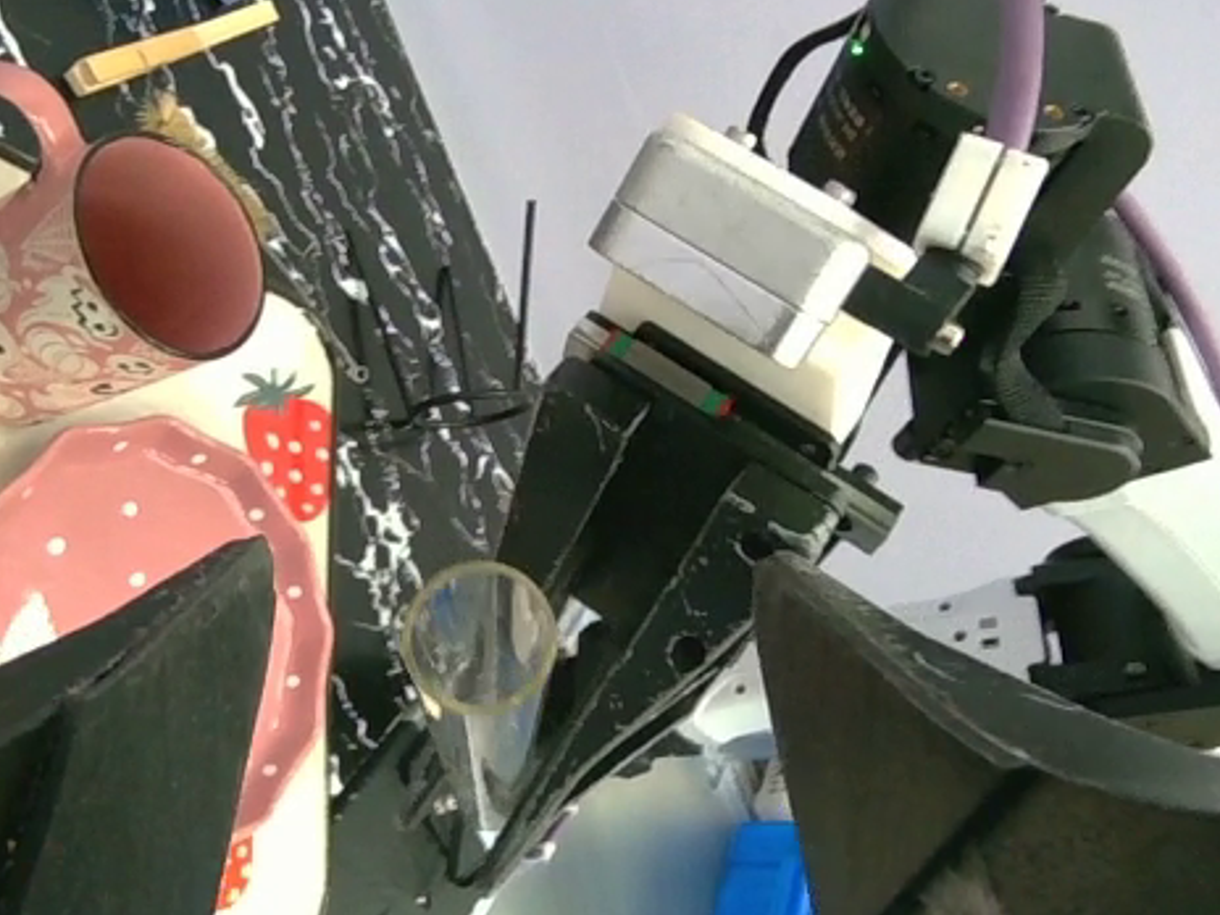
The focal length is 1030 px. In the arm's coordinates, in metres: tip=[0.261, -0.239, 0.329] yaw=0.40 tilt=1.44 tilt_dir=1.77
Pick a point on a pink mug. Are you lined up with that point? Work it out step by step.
Pink mug: at (109, 277)
Where the gripper would land if lowered straight down: left of the picture
Offset right in the picture ≈ 0.052 m
Offset up in the picture ≈ 0.162 m
Picture right, in the arm's axes = (cos(yaw), sin(yaw)) = (cos(0.40), sin(0.40)) = (0.921, 0.389)
Picture up, in the arm's axes = (-sin(yaw), cos(yaw)) = (-0.389, 0.921)
Move = offset right × picture right + offset up × picture up = 0.052 × (0.921, 0.389) + 0.162 × (-0.389, 0.921) = (-0.015, 0.169) m
Goal = tip + move = (0.261, -0.239) + (-0.015, 0.169) = (0.246, -0.070) m
Length of the move = √((-0.015)² + 0.169²) = 0.170 m
Lined up (within 0.02 m)? 0.170 ≥ 0.02, so no
